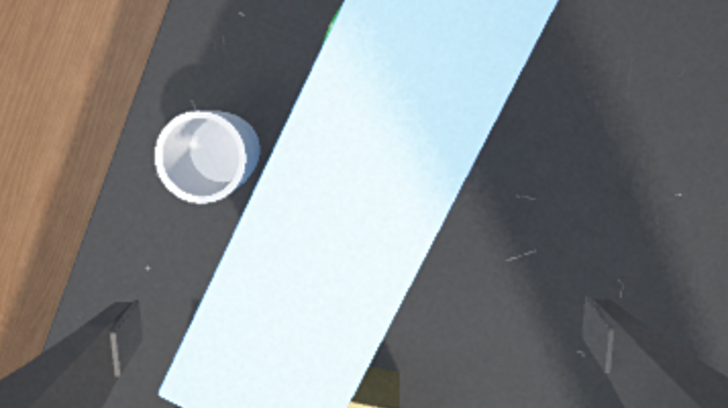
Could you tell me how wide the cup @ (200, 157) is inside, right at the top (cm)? 4.5
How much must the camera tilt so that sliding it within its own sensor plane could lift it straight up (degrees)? 79
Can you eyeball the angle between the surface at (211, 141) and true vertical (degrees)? 90
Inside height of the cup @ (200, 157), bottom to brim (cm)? 4.3
